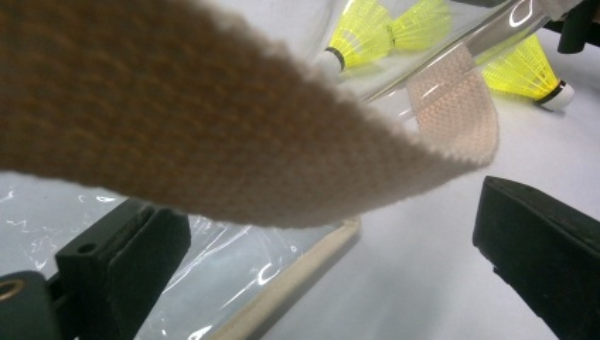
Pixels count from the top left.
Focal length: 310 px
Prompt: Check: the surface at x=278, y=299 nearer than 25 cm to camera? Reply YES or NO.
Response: YES

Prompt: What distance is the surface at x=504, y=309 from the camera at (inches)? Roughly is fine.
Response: 6

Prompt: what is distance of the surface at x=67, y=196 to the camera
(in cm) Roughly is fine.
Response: 16

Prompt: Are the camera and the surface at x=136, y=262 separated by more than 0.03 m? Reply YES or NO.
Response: YES

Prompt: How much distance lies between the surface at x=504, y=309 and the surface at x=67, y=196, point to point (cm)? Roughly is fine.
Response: 24

